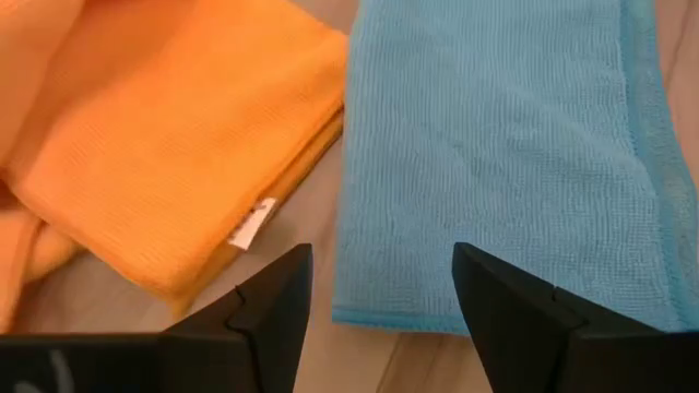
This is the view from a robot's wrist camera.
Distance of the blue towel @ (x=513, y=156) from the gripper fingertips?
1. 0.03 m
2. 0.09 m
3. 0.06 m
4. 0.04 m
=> 2
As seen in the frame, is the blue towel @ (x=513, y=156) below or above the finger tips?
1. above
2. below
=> 1
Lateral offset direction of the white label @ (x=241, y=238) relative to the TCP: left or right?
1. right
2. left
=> 2
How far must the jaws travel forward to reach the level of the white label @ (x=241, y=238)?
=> 0.03 m
